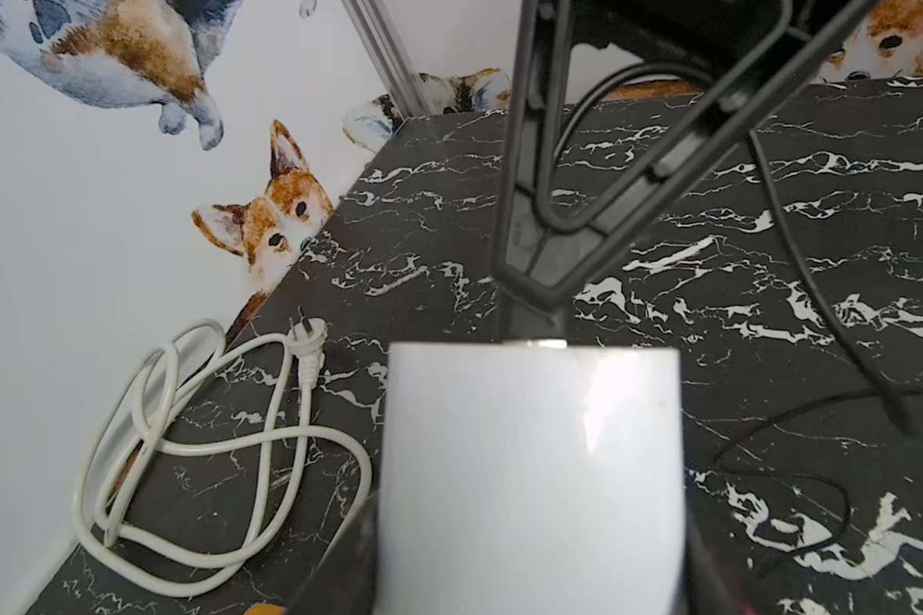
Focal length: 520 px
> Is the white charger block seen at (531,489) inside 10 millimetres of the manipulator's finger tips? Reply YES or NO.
NO
